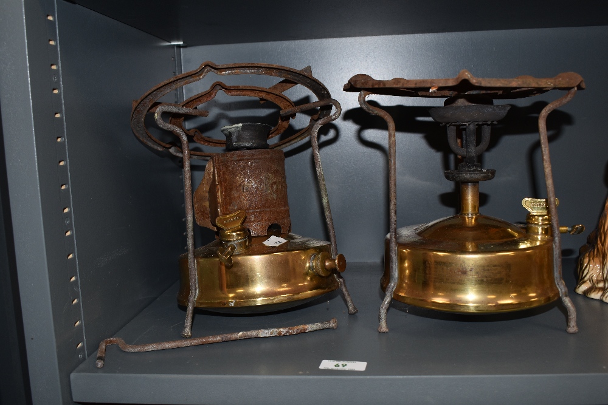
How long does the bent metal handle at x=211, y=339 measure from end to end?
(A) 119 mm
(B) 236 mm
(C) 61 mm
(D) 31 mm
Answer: (B)
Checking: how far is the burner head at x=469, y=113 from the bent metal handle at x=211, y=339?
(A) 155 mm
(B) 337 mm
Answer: (B)
